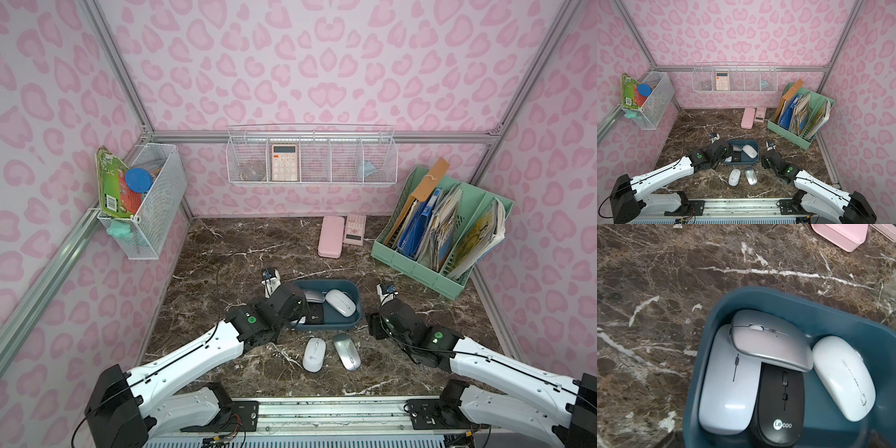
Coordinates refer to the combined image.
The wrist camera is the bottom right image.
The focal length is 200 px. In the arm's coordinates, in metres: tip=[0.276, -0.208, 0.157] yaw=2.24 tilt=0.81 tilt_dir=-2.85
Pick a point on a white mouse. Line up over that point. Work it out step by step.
White mouse: at (843, 377)
Going straight down, the gripper lands at: (732, 414)
Error right in the picture: about 0.133 m
Error up in the picture: about 0.035 m
Picture right, in the arm's axes = (cos(yaw), sin(yaw)) = (cos(2.24), sin(2.24)) = (-0.620, 0.784)
Picture up, in the arm's axes = (-sin(yaw), cos(yaw)) = (-0.784, -0.620)
Move = error right * picture right + error up * picture up = 0.133 * (-0.620, 0.784) + 0.035 * (-0.784, -0.620) = (-0.110, 0.083) m
New position = tip + move = (0.276, -0.208) + (-0.110, 0.083) = (0.166, -0.125) m
Distance to move = sqrt((-0.110)^2 + 0.083^2) = 0.138 m
Lined up before the move (within 0.02 m)? 0.138 >= 0.02, so no
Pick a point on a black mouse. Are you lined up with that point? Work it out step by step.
Black mouse: at (778, 408)
Going straight down, the gripper lands at: (732, 414)
Error right in the picture: about 0.048 m
Error up in the picture: about 0.004 m
Picture right, in the arm's axes = (cos(yaw), sin(yaw)) = (cos(2.24), sin(2.24)) = (-0.620, 0.784)
Picture up, in the arm's axes = (-sin(yaw), cos(yaw)) = (-0.784, -0.620)
Move = error right * picture right + error up * picture up = 0.048 * (-0.620, 0.784) + 0.004 * (-0.784, -0.620) = (-0.033, 0.035) m
New position = tip + move = (0.276, -0.208) + (-0.033, 0.035) = (0.243, -0.173) m
Distance to move = sqrt((-0.033)^2 + 0.035^2) = 0.048 m
Lined up (within 0.02 m)? 0.048 >= 0.02, so no
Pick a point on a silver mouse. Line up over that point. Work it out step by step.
Silver mouse: at (769, 342)
Going straight down, the gripper lands at: (732, 414)
Error right in the picture: about 0.033 m
Error up in the picture: about 0.067 m
Picture right, in the arm's axes = (cos(yaw), sin(yaw)) = (cos(2.24), sin(2.24)) = (-0.620, 0.784)
Picture up, in the arm's axes = (-sin(yaw), cos(yaw)) = (-0.784, -0.620)
Move = error right * picture right + error up * picture up = 0.033 * (-0.620, 0.784) + 0.067 * (-0.784, -0.620) = (-0.073, -0.016) m
New position = tip + move = (0.276, -0.208) + (-0.073, -0.016) = (0.203, -0.224) m
Distance to move = sqrt((-0.073)^2 + (-0.016)^2) = 0.075 m
Lined up before the move (within 0.02 m)? 0.075 >= 0.02, so no
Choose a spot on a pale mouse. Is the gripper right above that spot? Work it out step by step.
Pale mouse: at (726, 386)
Going straight down, the gripper lands at: (732, 414)
Error right in the picture: about -0.007 m
Error up in the picture: about 0.026 m
Picture right, in the arm's axes = (cos(yaw), sin(yaw)) = (cos(2.24), sin(2.24)) = (-0.620, 0.784)
Picture up, in the arm's axes = (-sin(yaw), cos(yaw)) = (-0.784, -0.620)
Move = error right * picture right + error up * picture up = -0.007 * (-0.620, 0.784) + 0.026 * (-0.784, -0.620) = (-0.016, -0.022) m
New position = tip + move = (0.276, -0.208) + (-0.016, -0.022) = (0.260, -0.230) m
Distance to move = sqrt((-0.016)^2 + (-0.022)^2) = 0.027 m
Lined up (within 0.02 m)? 0.027 >= 0.02, so no
